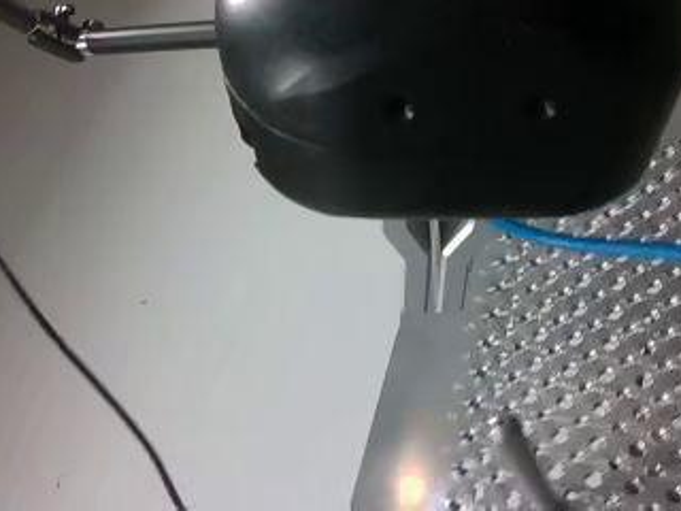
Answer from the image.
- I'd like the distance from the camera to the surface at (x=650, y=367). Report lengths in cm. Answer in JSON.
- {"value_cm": 35.4}
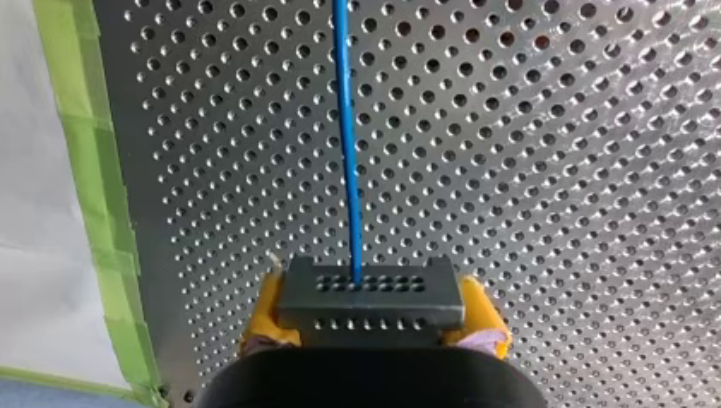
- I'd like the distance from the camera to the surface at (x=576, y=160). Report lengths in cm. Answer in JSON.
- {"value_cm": 34.1}
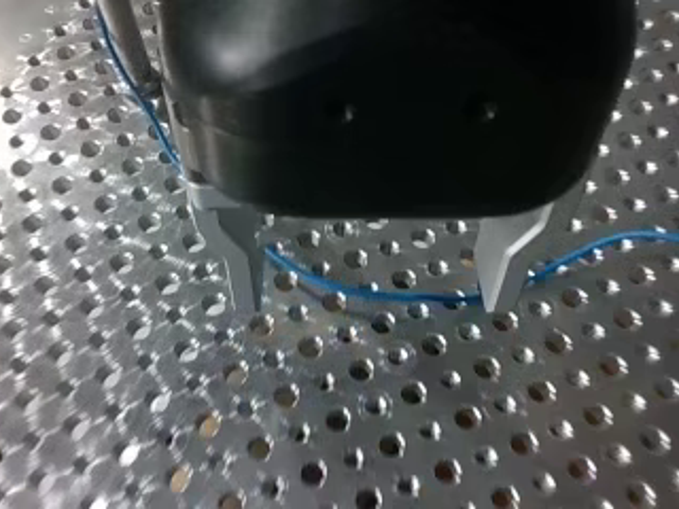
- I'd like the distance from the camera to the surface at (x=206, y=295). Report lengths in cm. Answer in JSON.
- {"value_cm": 24.0}
